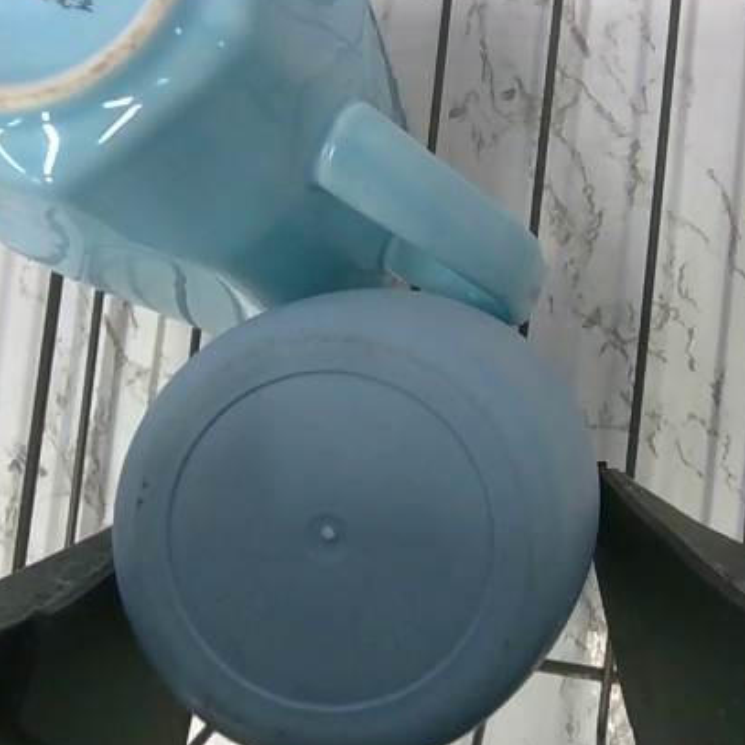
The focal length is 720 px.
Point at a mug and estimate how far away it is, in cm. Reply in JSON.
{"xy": [357, 491], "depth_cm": 8.2}
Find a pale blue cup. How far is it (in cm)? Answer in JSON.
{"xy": [171, 121], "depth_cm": 8.9}
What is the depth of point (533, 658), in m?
0.086
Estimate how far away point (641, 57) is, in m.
0.210
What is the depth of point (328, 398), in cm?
8.3
